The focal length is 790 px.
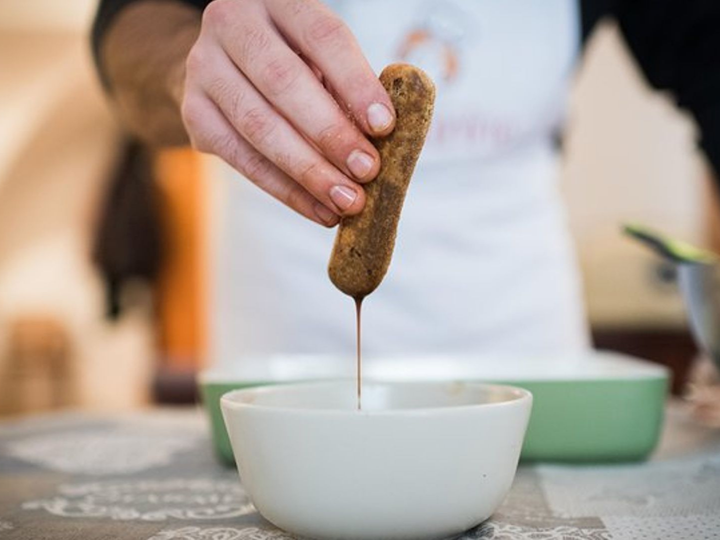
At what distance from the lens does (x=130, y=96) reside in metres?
0.73

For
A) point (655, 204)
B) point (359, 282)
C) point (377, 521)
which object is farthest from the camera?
point (655, 204)

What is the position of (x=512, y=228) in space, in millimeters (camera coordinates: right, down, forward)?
(199, -54, 1027)

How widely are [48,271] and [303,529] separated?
16.3 feet

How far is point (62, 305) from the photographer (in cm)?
495

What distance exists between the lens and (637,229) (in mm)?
657

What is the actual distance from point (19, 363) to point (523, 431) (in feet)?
15.1

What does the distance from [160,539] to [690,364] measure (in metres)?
1.89

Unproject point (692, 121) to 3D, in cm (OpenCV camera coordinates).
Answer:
(48, -21, 114)

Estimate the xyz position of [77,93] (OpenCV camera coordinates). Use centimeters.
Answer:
(-154, -96, 434)

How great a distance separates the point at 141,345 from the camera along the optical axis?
16.6 ft

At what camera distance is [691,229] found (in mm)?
2755

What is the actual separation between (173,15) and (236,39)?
230 millimetres

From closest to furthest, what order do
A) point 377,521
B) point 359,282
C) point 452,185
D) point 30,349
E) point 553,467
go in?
point 377,521 < point 359,282 < point 553,467 < point 452,185 < point 30,349

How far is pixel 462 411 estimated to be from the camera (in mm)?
374

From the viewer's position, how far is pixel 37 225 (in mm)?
4967

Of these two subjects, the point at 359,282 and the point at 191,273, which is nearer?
the point at 359,282

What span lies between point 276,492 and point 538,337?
0.69m

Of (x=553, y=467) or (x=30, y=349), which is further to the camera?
(x=30, y=349)

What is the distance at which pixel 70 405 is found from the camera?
186 inches

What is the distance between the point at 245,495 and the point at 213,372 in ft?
0.52

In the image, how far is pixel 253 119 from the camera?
446 mm

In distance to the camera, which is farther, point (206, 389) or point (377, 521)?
point (206, 389)
